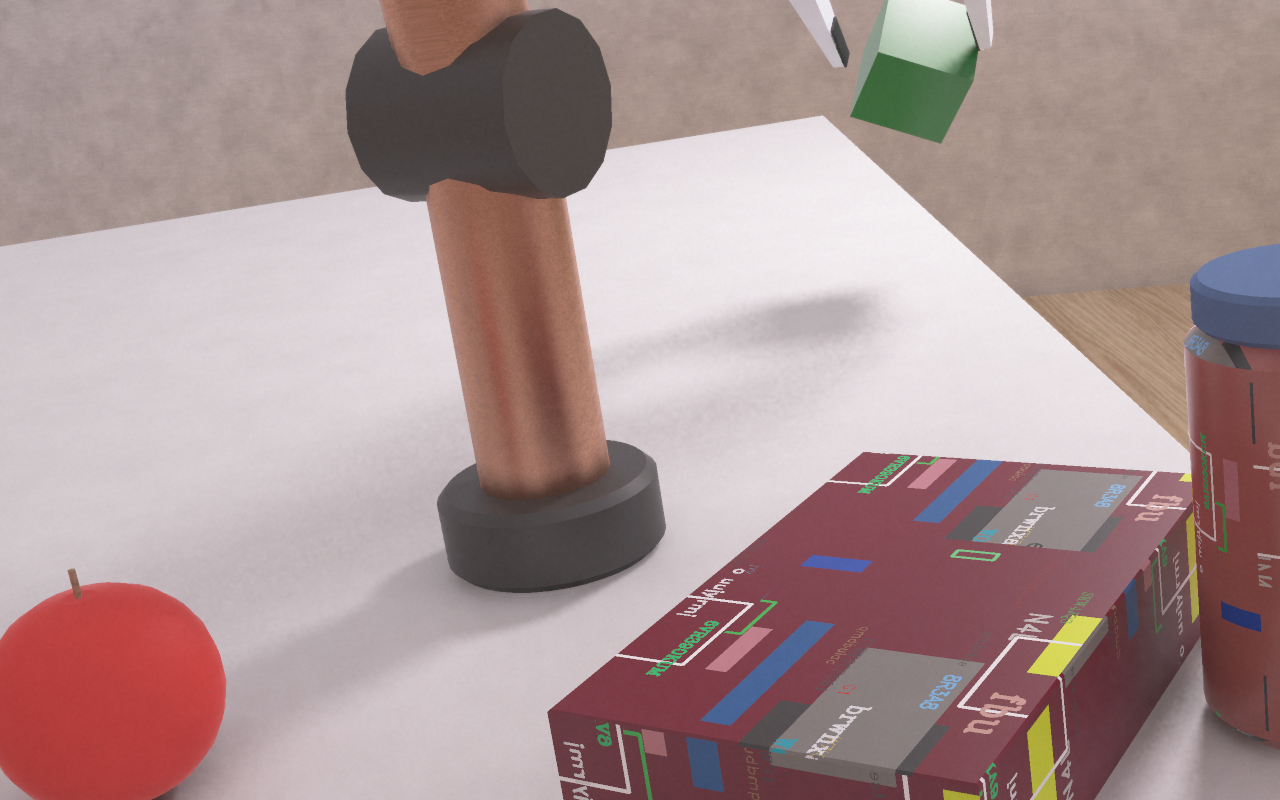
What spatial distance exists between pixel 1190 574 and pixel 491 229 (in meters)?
0.294

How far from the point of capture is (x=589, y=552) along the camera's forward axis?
721mm

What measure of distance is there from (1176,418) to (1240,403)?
7.228ft

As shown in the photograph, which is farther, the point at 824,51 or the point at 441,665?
the point at 824,51

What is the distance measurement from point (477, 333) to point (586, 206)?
0.789 meters

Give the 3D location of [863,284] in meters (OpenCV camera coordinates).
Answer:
(0.142, -0.073, 1.115)

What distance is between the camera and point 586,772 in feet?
1.698

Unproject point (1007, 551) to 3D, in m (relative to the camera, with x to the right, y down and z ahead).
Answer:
(0.120, 0.049, 0.575)

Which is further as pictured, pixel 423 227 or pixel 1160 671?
pixel 423 227

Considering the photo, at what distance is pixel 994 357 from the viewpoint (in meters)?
0.934

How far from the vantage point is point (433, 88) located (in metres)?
0.677

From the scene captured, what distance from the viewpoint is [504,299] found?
27.81 inches

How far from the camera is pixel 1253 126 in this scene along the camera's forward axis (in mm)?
3144

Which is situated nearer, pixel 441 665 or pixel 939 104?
pixel 441 665

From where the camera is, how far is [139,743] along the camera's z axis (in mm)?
572

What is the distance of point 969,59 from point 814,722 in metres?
0.626

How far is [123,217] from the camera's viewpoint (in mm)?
3726

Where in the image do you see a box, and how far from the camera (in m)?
(907, 644), 0.523 m
